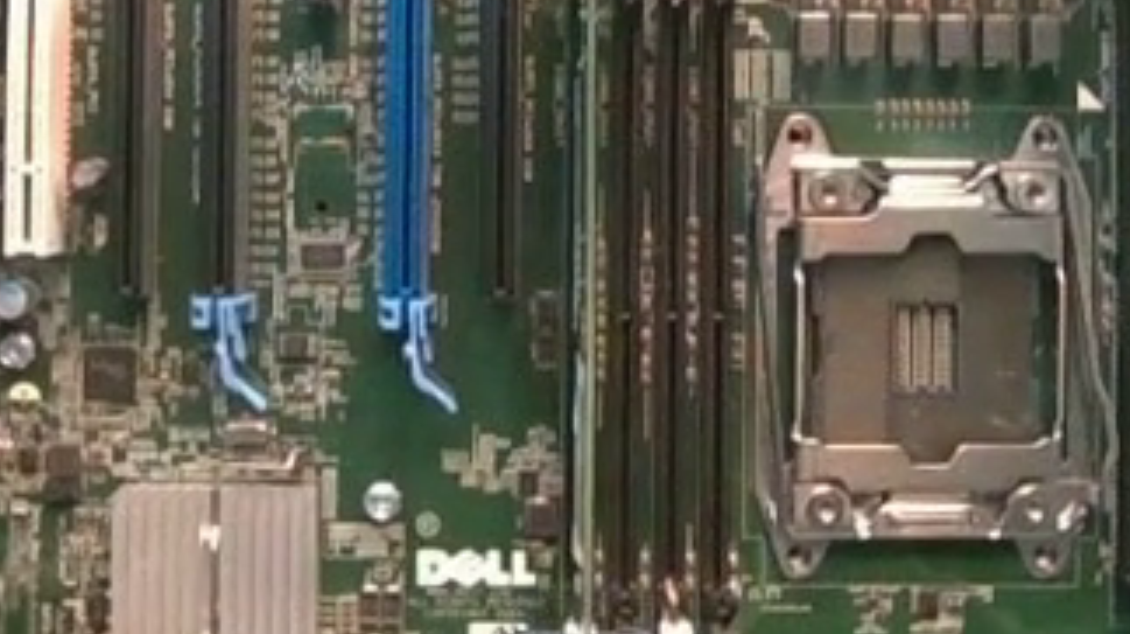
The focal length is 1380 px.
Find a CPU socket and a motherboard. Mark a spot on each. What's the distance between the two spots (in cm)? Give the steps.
CPU socket: at (925, 415), depth ≈ 30.8 cm
Motherboard: at (676, 187), depth ≈ 30.9 cm
Gap across the image ≈ 7.5 cm
Depth gap = 30.9 - 30.8 = 0.1 cm
Distance = √(gap across the image² + depth gap²) = √(7.5² + 0.1²) = 7.5 cm
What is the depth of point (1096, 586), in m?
0.310
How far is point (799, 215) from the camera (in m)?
0.305
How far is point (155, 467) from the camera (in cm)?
30.9
